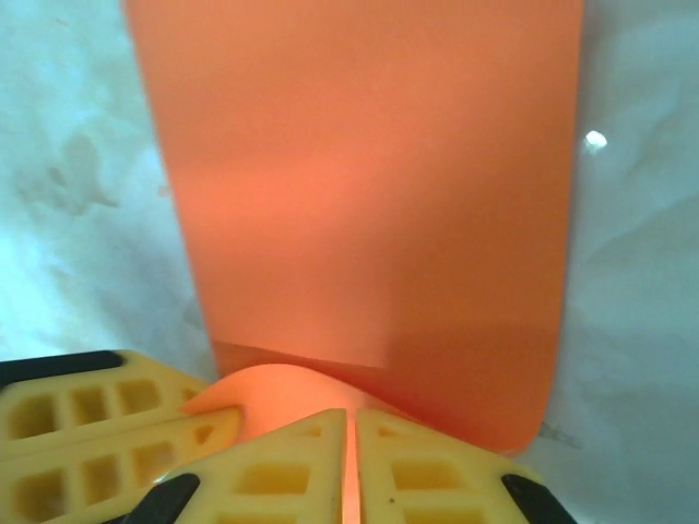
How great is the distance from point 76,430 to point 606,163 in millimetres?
120

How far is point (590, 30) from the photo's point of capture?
6.0 centimetres

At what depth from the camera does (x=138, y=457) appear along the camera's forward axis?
10.0 centimetres

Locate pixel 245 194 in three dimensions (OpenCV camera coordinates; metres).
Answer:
(-0.026, -0.018, 0.107)

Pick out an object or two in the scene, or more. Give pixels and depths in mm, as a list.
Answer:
- paper [371, 185]: 86 mm

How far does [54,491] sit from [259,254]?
68 millimetres

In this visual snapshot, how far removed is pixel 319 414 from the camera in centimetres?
8.6

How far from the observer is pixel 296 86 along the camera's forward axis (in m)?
0.089

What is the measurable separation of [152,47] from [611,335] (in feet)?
0.404

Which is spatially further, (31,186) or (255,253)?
(31,186)

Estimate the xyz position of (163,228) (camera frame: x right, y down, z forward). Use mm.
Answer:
(-57, -12, 131)

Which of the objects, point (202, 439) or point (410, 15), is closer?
point (410, 15)

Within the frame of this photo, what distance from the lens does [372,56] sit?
0.078m

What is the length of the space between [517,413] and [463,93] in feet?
0.198

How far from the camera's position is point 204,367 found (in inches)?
5.52

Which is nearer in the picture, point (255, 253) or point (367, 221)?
point (367, 221)

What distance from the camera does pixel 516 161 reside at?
7.1 cm

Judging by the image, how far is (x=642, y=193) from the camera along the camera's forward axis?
0.062 metres
